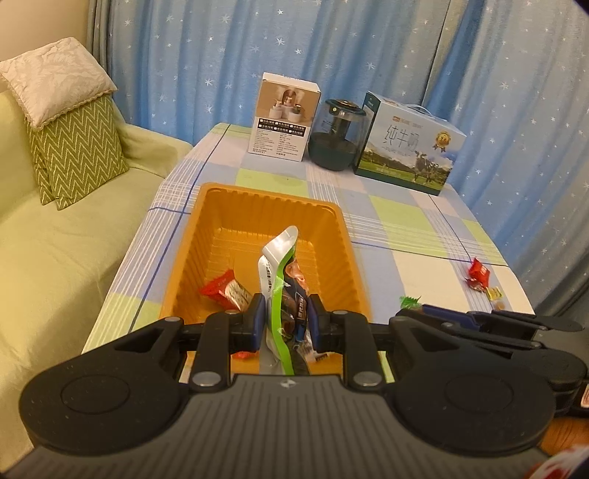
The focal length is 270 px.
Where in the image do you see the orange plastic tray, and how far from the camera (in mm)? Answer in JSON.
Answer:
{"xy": [342, 235], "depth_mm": 376}

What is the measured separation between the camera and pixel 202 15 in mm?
765

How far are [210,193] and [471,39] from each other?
899 millimetres

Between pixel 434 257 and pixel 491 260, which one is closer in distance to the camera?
pixel 434 257

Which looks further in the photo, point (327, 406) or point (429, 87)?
point (429, 87)

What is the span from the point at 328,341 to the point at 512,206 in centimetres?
112.4

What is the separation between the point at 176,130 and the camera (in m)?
1.131

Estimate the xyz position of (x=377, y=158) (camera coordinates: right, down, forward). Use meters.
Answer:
(0.226, -0.188, 0.652)

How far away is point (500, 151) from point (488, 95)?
0.670 feet

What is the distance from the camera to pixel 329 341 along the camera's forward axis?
97 millimetres

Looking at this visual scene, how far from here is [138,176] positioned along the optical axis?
1017 mm

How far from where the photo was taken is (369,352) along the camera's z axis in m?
0.073

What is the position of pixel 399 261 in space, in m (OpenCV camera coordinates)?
(0.198, 0.051, 0.463)

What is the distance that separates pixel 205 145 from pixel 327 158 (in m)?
0.296

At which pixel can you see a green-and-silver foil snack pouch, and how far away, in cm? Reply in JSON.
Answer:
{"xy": [281, 291], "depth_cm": 13.7}

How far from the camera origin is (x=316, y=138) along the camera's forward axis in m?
0.637

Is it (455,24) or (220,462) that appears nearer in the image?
(220,462)

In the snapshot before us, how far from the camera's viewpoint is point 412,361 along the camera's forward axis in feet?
0.217

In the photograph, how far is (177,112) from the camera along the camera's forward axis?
1079mm
